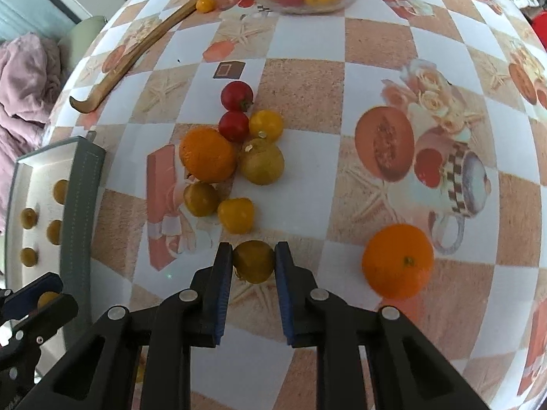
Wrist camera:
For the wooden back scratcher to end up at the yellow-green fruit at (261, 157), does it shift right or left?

Right.

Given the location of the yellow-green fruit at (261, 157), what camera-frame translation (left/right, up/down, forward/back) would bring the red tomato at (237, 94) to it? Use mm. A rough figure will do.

Right: 15 mm, down: 47 mm, back: 23 mm.

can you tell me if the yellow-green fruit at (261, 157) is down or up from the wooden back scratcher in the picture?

Down.

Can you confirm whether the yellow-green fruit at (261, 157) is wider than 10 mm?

Yes.

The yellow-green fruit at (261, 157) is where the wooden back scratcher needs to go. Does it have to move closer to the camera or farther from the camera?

Closer.

